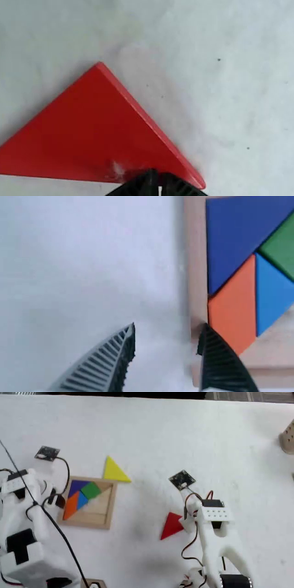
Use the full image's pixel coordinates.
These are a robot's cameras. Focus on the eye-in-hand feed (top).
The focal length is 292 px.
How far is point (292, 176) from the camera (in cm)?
13.3
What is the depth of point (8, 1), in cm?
10.6
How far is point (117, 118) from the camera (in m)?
0.111
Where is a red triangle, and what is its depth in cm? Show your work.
Location: (82, 131)
Opposite edges: (90, 180), (99, 62)
Size in the image = sqrt((99 - 90)^2 + (180 - 62)^2) = 118 px
Real size: about 4.9 cm
Distance from the camera = focal length * real size / size in the image = 292 * 4.9 / 118 = 12.1 cm
